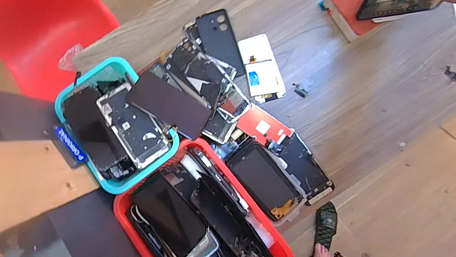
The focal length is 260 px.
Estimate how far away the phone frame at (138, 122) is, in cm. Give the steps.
Edge pixels: (110, 91), (156, 158)
True size ~ 15.2 cm
Size in pixels = sqrt((156 - 110)**2 + (158 - 91)**2) = 81 px
Depth = focal length * true size / size in pixels = 260 * 15.2 / 81 = 48.8 cm
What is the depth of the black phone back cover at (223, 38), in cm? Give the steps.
Edge pixels: (217, 10), (238, 75)
True size ~ 16.0 cm
Size in pixels = sqrt((238 - 217)**2 + (75 - 10)**2) = 68 px
Depth = focal length * true size / size in pixels = 260 * 16.0 / 68 = 61.2 cm
